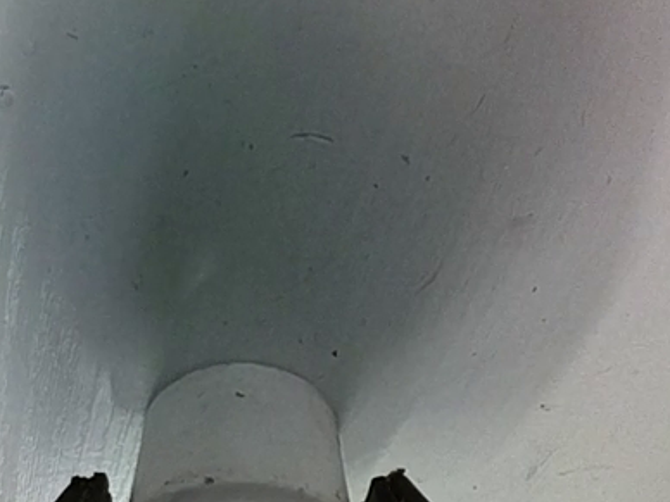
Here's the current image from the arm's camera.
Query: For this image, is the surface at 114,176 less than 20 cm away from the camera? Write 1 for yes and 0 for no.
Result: 1
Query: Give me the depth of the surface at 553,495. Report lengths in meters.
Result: About 0.138 m.
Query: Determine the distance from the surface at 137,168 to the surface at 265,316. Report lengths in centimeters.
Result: Roughly 3.4 cm in a straight line.
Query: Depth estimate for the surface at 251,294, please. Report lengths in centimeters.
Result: Its depth is about 10.1 cm.
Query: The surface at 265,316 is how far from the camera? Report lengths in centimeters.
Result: Close to 10.3 cm.
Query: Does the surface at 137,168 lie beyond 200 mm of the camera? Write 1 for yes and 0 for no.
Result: 0
